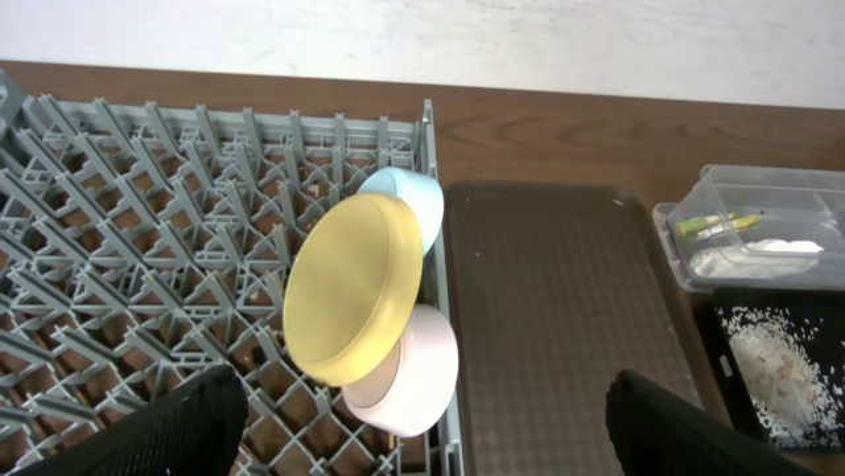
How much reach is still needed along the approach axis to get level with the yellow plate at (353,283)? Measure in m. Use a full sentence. Ignoring sideways offset, the yellow plate at (353,283) is ahead of the fingertips along the approach axis by 0.237 metres.
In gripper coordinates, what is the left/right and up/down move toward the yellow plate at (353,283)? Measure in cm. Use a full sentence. The sideways and vertical offset from the gripper's axis to the yellow plate at (353,283) is 6.1 centimetres to the left and 12.1 centimetres down.
